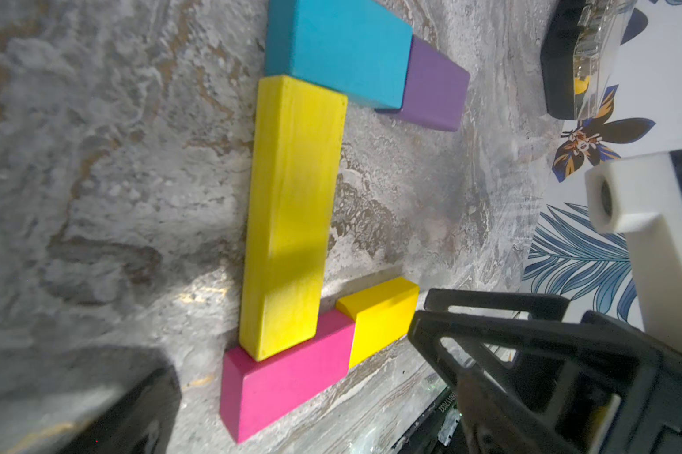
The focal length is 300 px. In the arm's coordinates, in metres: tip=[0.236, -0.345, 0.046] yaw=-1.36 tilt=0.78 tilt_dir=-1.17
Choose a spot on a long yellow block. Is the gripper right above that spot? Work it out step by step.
Long yellow block: at (289, 216)
Spot straight below the gripper: (279, 351)
Error right in the picture ≈ 0.007 m
Error up in the picture ≈ 0.048 m
Picture right, in the arm's axes = (cos(yaw), sin(yaw)) = (cos(-1.36), sin(-1.36)) = (0.209, -0.978)
Picture up, in the arm's axes = (-sin(yaw), cos(yaw)) = (0.978, 0.209)
Move = error right × picture right + error up × picture up = 0.007 × (0.209, -0.978) + 0.048 × (0.978, 0.209) = (0.048, 0.003) m
Target = tip + move = (0.236, -0.345) + (0.048, 0.003) = (0.284, -0.342) m
Length of the move = √(0.048² + 0.003²) = 0.048 m
Lined up (within 0.02 m)? 0.048 ≥ 0.02, so no
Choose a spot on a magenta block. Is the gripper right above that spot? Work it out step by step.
Magenta block: at (289, 376)
Spot straight below the gripper: (279, 351)
Error right in the picture ≈ 0.004 m
Error up in the picture ≈ -0.013 m
Picture right, in the arm's axes = (cos(yaw), sin(yaw)) = (cos(-1.36), sin(-1.36)) = (0.209, -0.978)
Picture up, in the arm's axes = (-sin(yaw), cos(yaw)) = (0.978, 0.209)
Move = error right × picture right + error up × picture up = 0.004 × (0.209, -0.978) + (-0.013) × (0.978, 0.209) = (-0.012, -0.007) m
Target = tip + move = (0.236, -0.345) + (-0.012, -0.007) = (0.224, -0.352) m
Length of the move = √((-0.012)² + (-0.007)²) = 0.014 m
Lined up (within 0.02 m)? 0.014 < 0.02, so yes
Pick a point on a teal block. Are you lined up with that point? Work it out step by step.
Teal block: at (335, 31)
Spot straight below the gripper: (279, 351)
Error right in the picture ≈ 0.026 m
Error up in the picture ≈ 0.100 m
Picture right, in the arm's axes = (cos(yaw), sin(yaw)) = (cos(-1.36), sin(-1.36)) = (0.209, -0.978)
Picture up, in the arm's axes = (-sin(yaw), cos(yaw)) = (0.978, 0.209)
Move = error right × picture right + error up × picture up = 0.026 × (0.209, -0.978) + 0.100 × (0.978, 0.209) = (0.103, -0.005) m
Target = tip + move = (0.236, -0.345) + (0.103, -0.005) = (0.339, -0.350) m
Length of the move = √(0.103² + (-0.005)²) = 0.103 m
Lined up (within 0.02 m)? 0.103 ≥ 0.02, so no
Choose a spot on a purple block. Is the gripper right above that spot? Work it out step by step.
Purple block: at (433, 84)
Spot straight below the gripper: (279, 351)
Error right in the picture ≈ 0.091 m
Error up in the picture ≈ 0.088 m
Picture right, in the arm's axes = (cos(yaw), sin(yaw)) = (cos(-1.36), sin(-1.36)) = (0.209, -0.978)
Picture up, in the arm's axes = (-sin(yaw), cos(yaw)) = (0.978, 0.209)
Move = error right × picture right + error up × picture up = 0.091 × (0.209, -0.978) + 0.088 × (0.978, 0.209) = (0.105, -0.071) m
Target = tip + move = (0.236, -0.345) + (0.105, -0.071) = (0.341, -0.416) m
Length of the move = √(0.105² + (-0.071)²) = 0.127 m
Lined up (within 0.02 m)? 0.127 ≥ 0.02, so no
